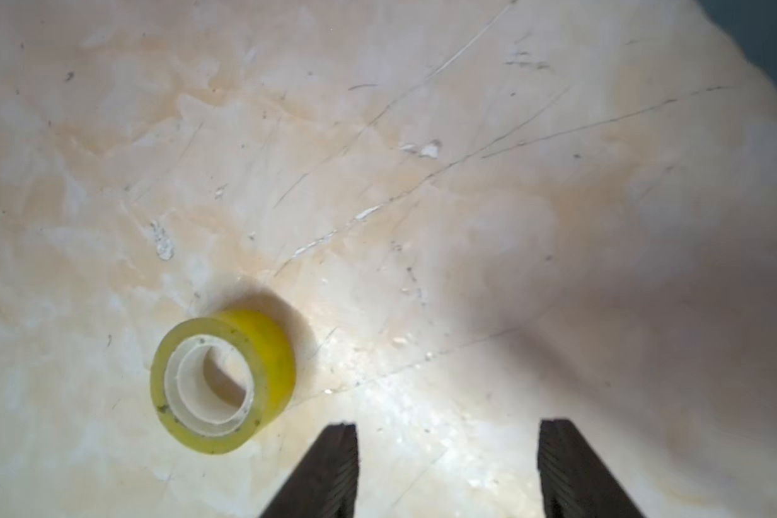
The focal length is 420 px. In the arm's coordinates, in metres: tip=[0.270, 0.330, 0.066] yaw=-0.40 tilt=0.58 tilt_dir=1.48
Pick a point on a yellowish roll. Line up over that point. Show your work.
Yellowish roll: at (222, 377)
Spot straight below the gripper: (472, 386)
Offset right in the image ≈ -0.100 m
Offset up in the image ≈ -0.003 m
Image right, in the arm's axes = (cos(yaw), sin(yaw)) = (cos(-0.40), sin(-0.40)) = (0.921, -0.389)
Image up, in the arm's axes = (-sin(yaw), cos(yaw)) = (0.389, 0.921)
Move = offset right × image right + offset up × image up = -0.100 × (0.921, -0.389) + (-0.003) × (0.389, 0.921) = (-0.093, 0.036) m
New position = tip + move = (0.270, 0.330) + (-0.093, 0.036) = (0.177, 0.366) m
Length of the move = √((-0.093)² + 0.036²) = 0.100 m
Already lined up (within 0.02 m)? 0.100 ≥ 0.02, so no
